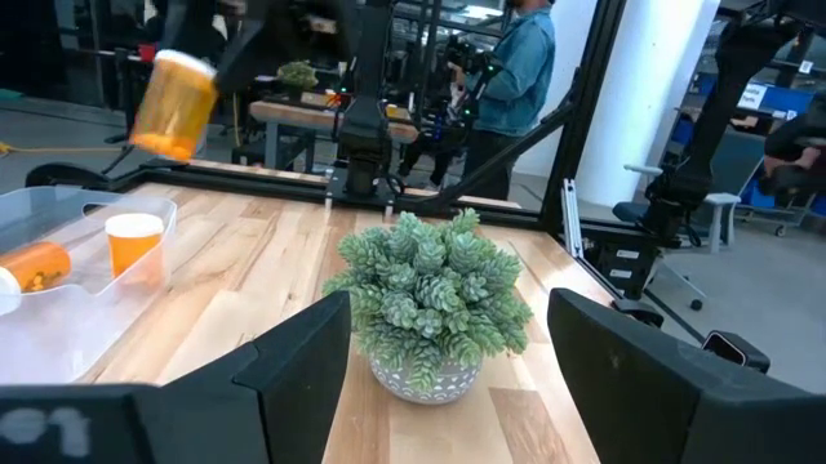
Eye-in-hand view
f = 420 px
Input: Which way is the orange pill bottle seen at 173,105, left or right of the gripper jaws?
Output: Looks like left.
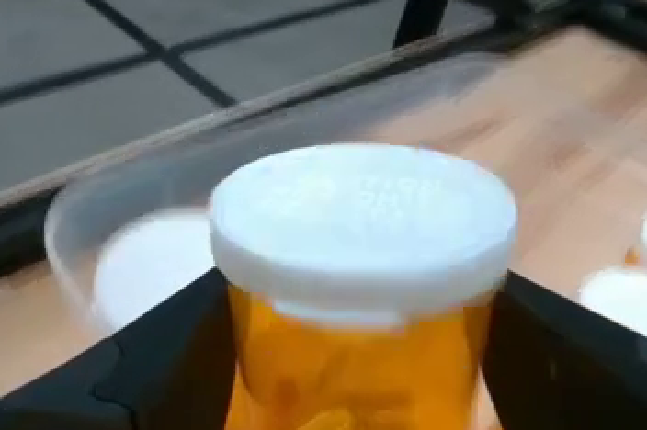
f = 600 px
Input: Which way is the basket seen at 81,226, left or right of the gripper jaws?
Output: Looks like left.
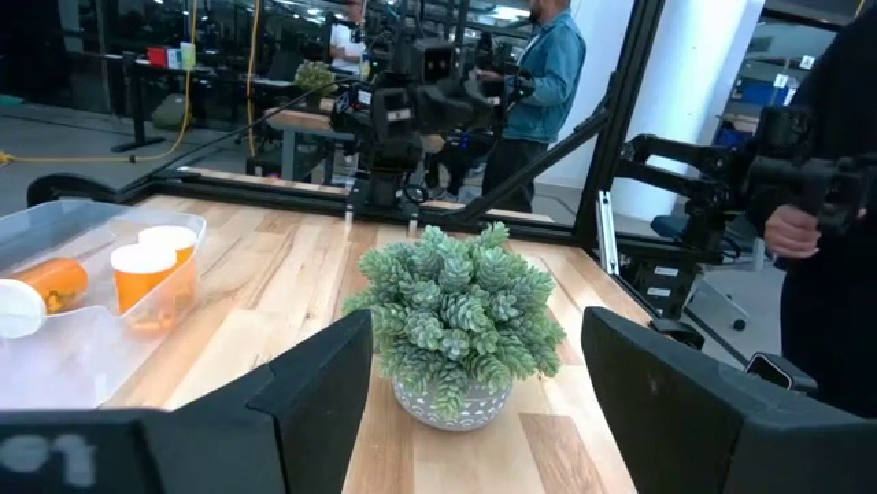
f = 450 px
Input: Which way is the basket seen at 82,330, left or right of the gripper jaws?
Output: Looks like left.
